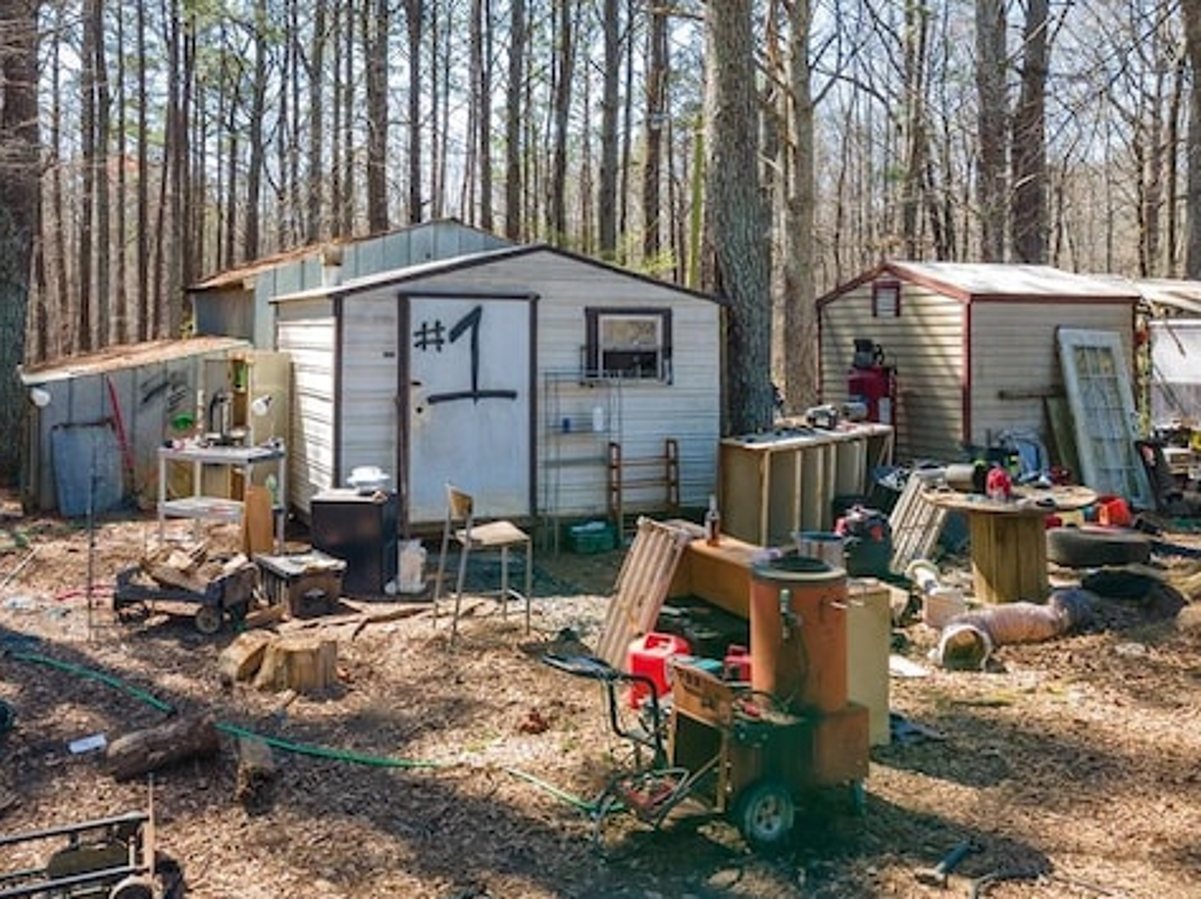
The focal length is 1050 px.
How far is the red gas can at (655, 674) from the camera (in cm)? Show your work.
Edge pixels: (658, 631), (658, 698)
Physical size ≈ 32.5 cm
Apparent size = 698 - 631 = 67 px
Depth = focal length * physical size / apparent size = 1050 * 32.5 / 67 = 509.3 cm
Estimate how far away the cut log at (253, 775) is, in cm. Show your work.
Edge pixels: (255, 735), (252, 806)
Physical size ≈ 28.6 cm
Apparent size = sqrt((255 - 252)^2 + (806 - 735)^2) = 71 px
Depth = focal length * physical size / apparent size = 1050 * 28.6 / 71 = 423.0 cm
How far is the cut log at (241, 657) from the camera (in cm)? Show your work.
Edge pixels: (254, 629), (230, 685)
Physical size ≈ 32.2 cm
Apparent size = sqrt((254 - 230)^2 + (685 - 629)^2) = 61 px
Depth = focal length * physical size / apparent size = 1050 * 32.2 / 61 = 554.3 cm
